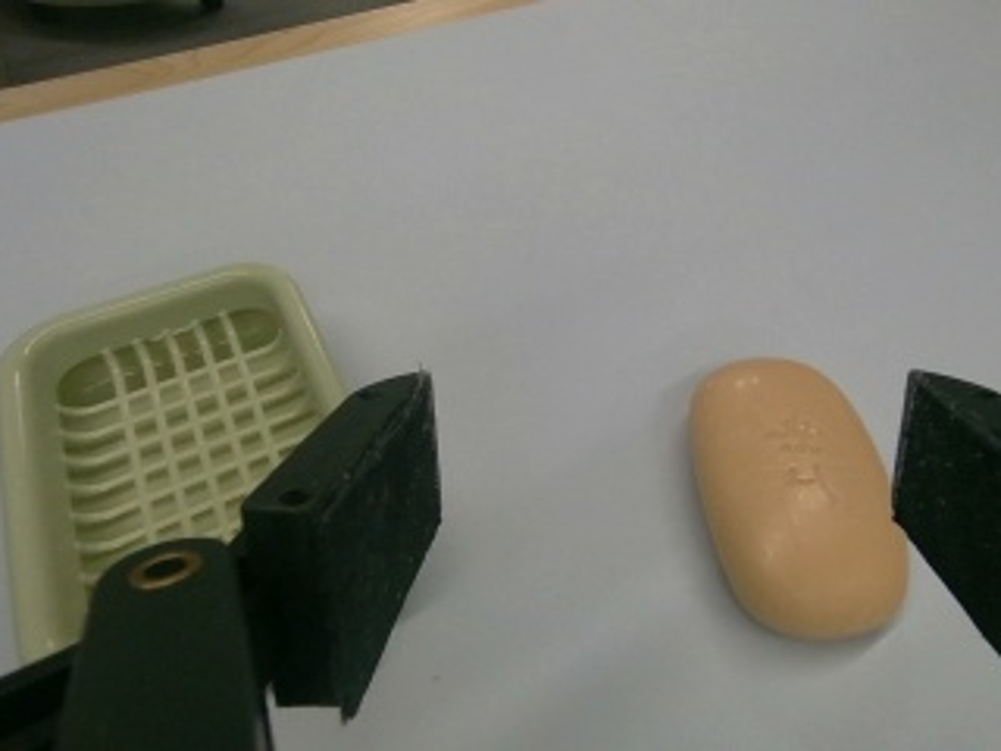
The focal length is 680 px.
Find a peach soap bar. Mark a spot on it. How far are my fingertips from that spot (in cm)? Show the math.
Where the fingertips would meet: pixel (655, 421), depth ≈ 11.4 cm
Peach soap bar: pixel (796, 492), depth ≈ 19.1 cm
Ahead = object depth - fingertip depth = 19.1 - 11.4 = 7.7 cm
Right of the fingertips ≈ 4.6 cm
Down from the fingertips ≈ 2.5 cm
Straight-line distance = √(ahead² + right² + down²) = √(7.7² + 4.6² + 2.5²) = 9.3 cm
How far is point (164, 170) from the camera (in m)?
0.296
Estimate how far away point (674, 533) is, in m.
0.209
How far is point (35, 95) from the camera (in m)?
0.335
